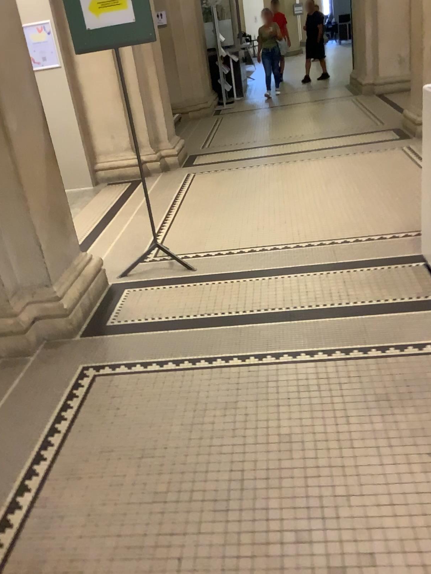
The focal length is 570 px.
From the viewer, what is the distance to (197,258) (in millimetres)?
3929

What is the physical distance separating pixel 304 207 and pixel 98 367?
7.77ft

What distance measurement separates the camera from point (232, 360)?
2707mm

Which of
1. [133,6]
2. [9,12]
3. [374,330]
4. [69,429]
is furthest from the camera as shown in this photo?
[133,6]

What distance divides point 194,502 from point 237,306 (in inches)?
55.7

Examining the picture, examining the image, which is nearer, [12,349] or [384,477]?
[384,477]

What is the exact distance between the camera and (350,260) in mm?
3503

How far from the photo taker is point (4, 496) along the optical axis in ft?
6.80

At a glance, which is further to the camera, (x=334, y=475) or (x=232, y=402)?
(x=232, y=402)

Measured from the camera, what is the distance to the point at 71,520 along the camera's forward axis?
193 cm

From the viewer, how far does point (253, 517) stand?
182 centimetres

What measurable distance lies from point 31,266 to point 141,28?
1.54 metres

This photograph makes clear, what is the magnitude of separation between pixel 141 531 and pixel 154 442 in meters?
0.43

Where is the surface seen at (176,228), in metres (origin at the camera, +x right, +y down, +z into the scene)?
(-0.31, -0.46, 4.52)

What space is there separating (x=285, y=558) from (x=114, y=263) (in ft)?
9.03

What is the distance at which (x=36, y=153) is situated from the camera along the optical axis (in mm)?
2959

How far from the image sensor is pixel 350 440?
2.06m

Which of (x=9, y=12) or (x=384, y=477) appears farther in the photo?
(x=9, y=12)

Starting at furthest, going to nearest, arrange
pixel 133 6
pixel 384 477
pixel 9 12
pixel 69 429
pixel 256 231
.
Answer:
pixel 256 231 → pixel 133 6 → pixel 9 12 → pixel 69 429 → pixel 384 477

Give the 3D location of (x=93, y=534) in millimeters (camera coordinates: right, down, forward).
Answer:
(-398, 803, 1858)

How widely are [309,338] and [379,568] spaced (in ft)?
4.10

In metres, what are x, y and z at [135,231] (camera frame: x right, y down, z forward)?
(-0.66, -0.46, 4.68)

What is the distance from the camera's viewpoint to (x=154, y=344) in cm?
296
